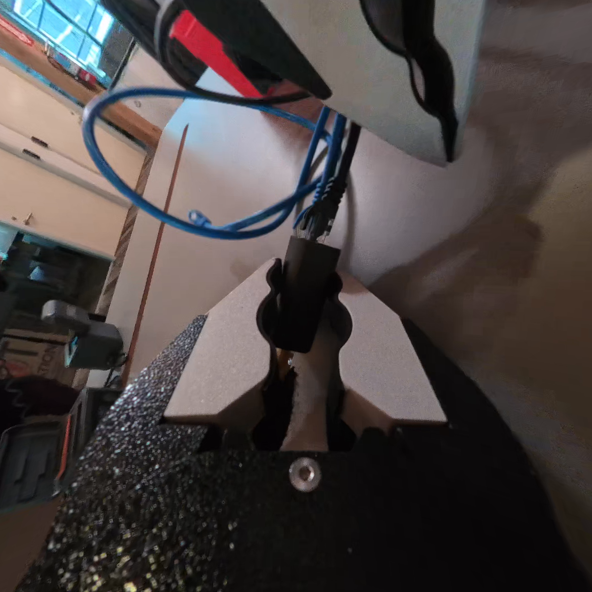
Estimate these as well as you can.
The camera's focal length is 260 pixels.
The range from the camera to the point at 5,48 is 2345 millimetres.
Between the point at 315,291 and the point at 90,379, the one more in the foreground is the point at 315,291.
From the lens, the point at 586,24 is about 110 millimetres away.
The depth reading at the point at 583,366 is 83 millimetres.
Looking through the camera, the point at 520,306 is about 98 millimetres away.
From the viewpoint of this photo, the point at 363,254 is 153 millimetres away.
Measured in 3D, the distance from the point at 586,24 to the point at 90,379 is 611 millimetres.
